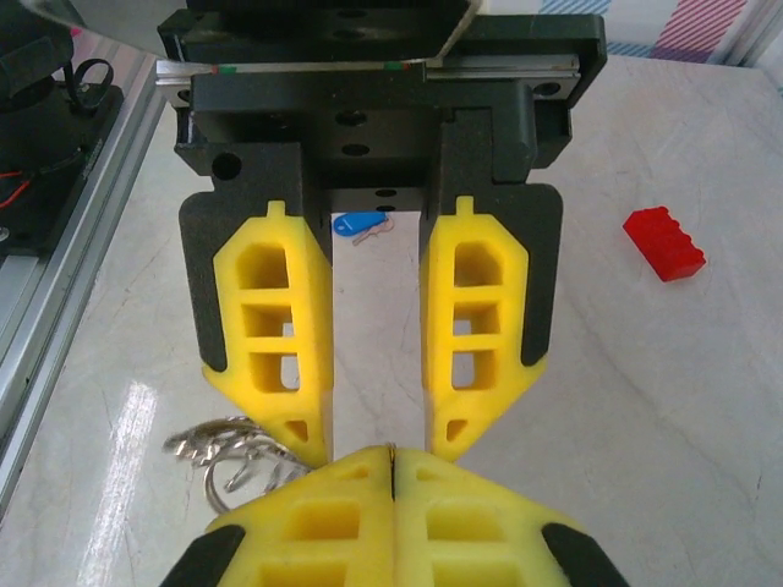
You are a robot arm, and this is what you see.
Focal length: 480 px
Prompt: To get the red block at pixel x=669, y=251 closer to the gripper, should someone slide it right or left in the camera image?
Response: left

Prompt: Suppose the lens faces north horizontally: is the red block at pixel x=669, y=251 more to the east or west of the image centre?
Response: east

